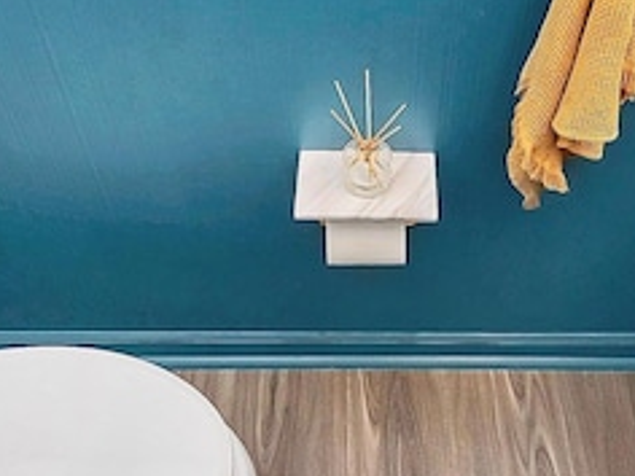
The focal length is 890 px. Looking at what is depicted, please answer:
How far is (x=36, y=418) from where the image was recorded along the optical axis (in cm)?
120

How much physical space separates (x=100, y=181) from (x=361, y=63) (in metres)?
0.46

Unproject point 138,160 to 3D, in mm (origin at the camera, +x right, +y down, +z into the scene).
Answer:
(-262, -119, 1330)

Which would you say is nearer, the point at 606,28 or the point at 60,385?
the point at 606,28

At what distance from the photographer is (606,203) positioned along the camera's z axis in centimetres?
135

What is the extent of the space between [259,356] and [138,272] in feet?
0.99

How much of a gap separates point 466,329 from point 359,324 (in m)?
0.20

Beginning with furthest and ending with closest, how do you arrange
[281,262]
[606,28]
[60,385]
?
[281,262] > [60,385] > [606,28]

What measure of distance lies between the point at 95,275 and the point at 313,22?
655mm

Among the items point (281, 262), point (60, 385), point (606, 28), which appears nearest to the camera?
point (606, 28)

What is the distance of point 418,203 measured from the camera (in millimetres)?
1226

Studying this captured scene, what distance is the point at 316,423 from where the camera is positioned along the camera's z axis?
1660mm

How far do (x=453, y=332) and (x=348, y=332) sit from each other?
0.19 m

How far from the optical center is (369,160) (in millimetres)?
1209

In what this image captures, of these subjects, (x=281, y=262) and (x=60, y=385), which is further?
(x=281, y=262)

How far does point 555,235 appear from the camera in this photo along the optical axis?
1414 mm

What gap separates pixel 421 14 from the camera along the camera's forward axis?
3.59ft

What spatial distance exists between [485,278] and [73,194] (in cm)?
68

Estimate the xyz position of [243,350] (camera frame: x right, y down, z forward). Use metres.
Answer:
(-0.13, 0.20, 1.70)

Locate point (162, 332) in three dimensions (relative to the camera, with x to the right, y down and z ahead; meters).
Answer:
(-0.28, 0.16, 1.67)

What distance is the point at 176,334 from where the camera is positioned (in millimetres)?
1666

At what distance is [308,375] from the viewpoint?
5.63 ft
